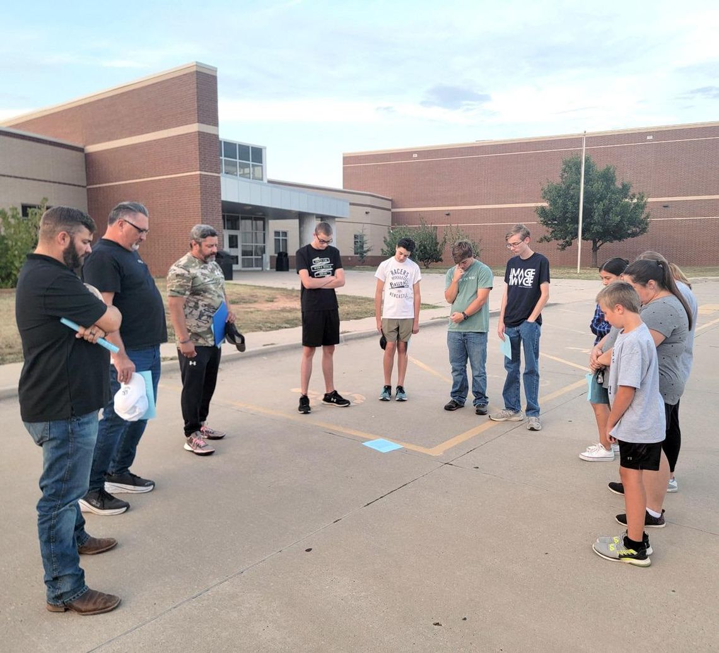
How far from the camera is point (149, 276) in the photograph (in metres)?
4.21

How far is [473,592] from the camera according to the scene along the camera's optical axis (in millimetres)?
3014

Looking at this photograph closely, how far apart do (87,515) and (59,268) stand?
2.00 meters

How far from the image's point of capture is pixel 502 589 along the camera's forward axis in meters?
3.04

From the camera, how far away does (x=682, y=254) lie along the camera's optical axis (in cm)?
4572

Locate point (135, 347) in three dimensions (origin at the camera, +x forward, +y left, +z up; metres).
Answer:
(4.04, 1.54, -0.14)

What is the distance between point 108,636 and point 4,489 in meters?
2.23

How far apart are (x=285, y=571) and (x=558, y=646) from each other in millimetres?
1427

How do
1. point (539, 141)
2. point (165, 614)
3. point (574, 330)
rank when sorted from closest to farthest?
point (165, 614)
point (574, 330)
point (539, 141)

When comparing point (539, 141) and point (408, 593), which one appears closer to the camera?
point (408, 593)

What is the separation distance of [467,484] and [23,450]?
3881 millimetres

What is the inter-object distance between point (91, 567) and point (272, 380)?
189 inches

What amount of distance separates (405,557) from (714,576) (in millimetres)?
1668

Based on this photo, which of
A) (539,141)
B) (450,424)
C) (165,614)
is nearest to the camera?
(165,614)

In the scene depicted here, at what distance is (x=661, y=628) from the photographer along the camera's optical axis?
107 inches

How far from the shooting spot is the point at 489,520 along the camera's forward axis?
3.83m

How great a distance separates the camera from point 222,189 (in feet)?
89.6

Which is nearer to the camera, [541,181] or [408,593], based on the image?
[408,593]

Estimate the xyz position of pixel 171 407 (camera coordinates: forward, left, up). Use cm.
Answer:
(664, 213, -91)

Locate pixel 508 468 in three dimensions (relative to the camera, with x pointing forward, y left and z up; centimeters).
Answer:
(476, -121, -115)

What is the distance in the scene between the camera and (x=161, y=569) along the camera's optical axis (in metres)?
3.23

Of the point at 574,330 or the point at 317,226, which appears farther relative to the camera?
the point at 574,330

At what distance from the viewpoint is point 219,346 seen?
514 centimetres
